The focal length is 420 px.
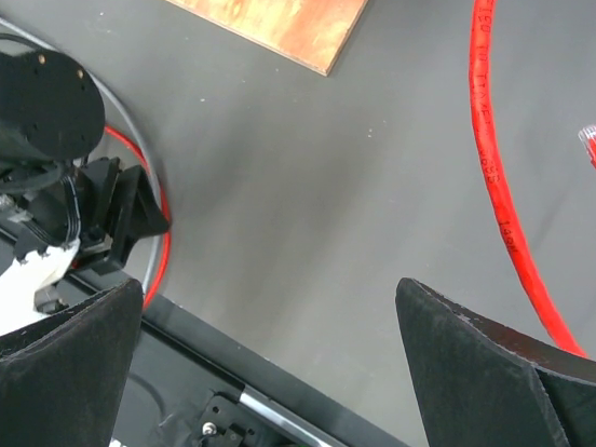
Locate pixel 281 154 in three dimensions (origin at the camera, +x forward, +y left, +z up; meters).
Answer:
(0.415, 0.017, 0.067)

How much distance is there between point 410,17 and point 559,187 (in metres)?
0.207

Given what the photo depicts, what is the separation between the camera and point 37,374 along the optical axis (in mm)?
79

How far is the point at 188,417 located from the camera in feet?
1.363

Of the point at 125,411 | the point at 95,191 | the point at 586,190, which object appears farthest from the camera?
the point at 125,411

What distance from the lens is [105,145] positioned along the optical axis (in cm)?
43.4

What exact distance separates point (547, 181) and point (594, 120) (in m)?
0.066

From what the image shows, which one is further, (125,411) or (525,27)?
(125,411)

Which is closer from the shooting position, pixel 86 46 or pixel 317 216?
pixel 317 216

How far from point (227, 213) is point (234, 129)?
0.276 ft

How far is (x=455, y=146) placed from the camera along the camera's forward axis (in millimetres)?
398

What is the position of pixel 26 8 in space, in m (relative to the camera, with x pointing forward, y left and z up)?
(0.448, 0.297, 0.236)

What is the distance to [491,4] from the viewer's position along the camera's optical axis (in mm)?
130

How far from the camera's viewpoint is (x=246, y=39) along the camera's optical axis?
1.375 feet

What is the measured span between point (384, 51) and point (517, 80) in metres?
0.123

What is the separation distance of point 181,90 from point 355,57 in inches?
6.91

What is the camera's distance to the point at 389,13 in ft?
1.329

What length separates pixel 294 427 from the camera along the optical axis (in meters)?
0.402

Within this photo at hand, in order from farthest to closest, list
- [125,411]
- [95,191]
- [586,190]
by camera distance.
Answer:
[125,411] → [586,190] → [95,191]

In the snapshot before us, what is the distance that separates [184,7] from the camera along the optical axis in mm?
424

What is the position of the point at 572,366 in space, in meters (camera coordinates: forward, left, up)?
(0.077, -0.050, -0.026)

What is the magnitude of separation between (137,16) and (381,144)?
28.4 centimetres
